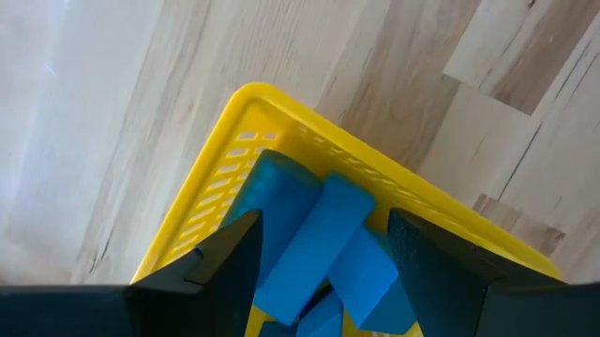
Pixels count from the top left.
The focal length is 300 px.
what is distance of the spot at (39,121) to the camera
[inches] 6 inches
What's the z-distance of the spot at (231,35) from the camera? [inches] 6 inches
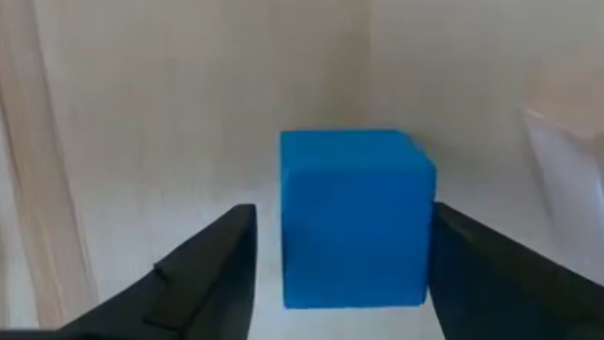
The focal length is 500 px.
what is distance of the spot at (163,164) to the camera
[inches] 5 inches
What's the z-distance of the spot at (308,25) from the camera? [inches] 5 inches
